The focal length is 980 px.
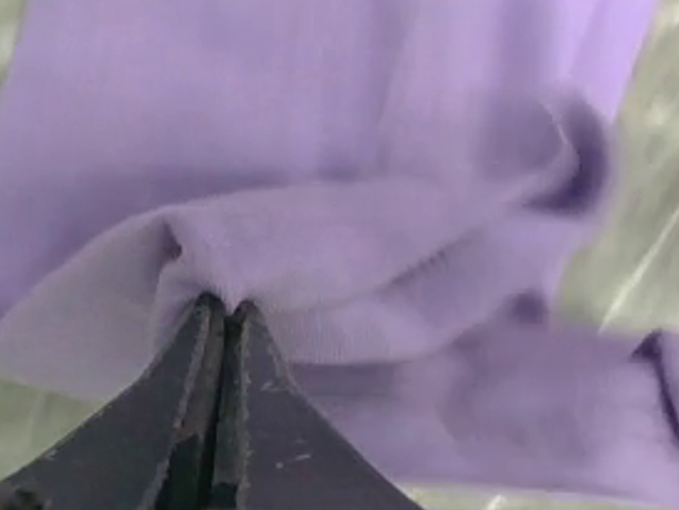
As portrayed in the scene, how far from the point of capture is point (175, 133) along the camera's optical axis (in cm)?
26.9

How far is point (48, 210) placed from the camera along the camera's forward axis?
25.5cm

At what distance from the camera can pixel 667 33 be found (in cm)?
37.1

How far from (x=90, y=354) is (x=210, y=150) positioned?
2.66 inches

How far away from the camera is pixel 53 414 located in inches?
10.94

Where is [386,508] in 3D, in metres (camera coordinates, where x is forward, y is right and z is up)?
(0.078, 0.004, -0.020)

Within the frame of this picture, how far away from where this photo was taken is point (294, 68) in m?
0.283

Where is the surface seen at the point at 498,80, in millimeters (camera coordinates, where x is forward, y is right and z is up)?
(319, 51, 57)

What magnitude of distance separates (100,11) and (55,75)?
0.069 ft

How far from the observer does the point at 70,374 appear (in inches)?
9.84

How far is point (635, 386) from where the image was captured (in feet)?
0.697

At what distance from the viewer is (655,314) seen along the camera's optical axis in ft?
1.335

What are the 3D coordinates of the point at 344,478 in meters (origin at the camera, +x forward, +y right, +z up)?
(0.083, 0.000, -0.019)

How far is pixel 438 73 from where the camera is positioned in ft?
1.007
